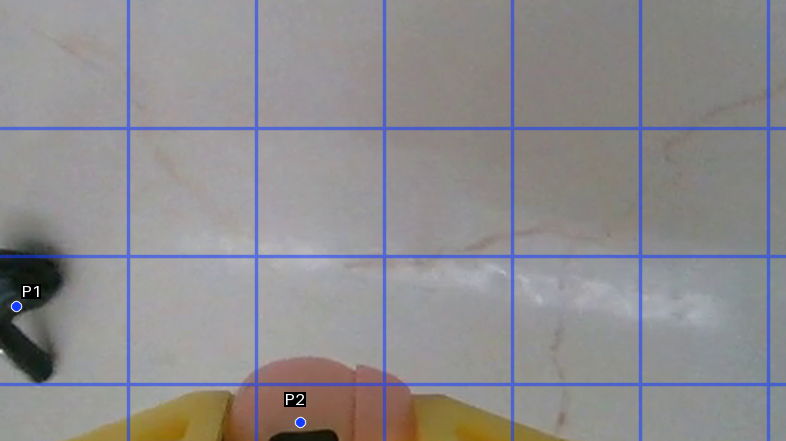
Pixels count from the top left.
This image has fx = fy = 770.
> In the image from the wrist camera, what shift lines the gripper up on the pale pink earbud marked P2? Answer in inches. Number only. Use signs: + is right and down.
-0.1, -0.5
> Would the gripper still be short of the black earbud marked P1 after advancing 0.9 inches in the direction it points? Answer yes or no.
yes
